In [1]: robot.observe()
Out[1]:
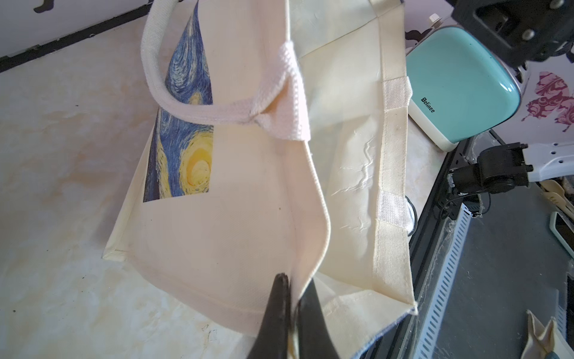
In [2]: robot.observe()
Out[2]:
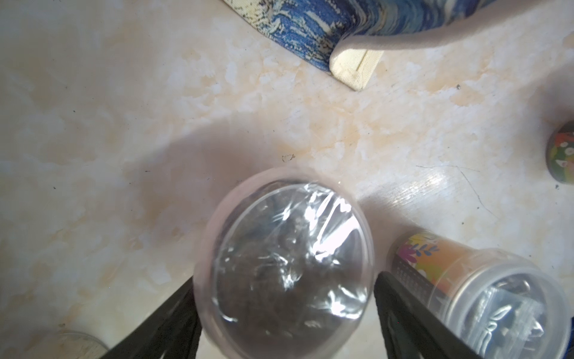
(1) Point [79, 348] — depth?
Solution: Approximately 13.3 centimeters
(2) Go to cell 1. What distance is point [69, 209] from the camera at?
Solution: Approximately 27.8 centimeters
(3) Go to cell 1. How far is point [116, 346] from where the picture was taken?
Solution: Approximately 25.6 centimeters
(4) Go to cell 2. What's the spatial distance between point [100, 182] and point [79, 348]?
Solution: Approximately 10.4 centimeters
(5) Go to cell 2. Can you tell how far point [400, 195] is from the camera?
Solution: Approximately 15.2 centimeters
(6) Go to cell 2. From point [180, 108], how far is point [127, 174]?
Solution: Approximately 5.4 centimeters
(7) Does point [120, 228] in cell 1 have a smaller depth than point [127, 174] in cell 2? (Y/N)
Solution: N
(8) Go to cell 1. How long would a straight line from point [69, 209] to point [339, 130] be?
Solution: Approximately 39.1 centimeters
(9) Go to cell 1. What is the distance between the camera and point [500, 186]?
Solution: Approximately 42.1 centimeters
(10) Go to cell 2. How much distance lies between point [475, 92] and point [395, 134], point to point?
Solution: Approximately 7.0 centimeters
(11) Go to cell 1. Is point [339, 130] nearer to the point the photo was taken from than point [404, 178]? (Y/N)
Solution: N
